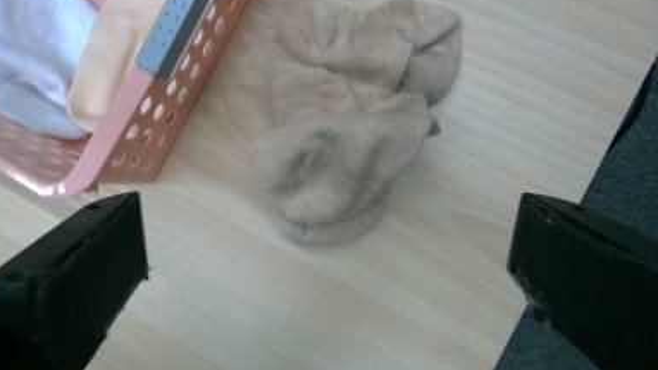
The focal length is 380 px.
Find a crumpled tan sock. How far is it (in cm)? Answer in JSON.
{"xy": [350, 147], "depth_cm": 19.4}
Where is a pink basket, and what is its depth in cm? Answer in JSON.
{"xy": [178, 104], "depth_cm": 21.0}
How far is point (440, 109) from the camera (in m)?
0.218
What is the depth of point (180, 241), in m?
0.231
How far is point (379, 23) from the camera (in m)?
0.224
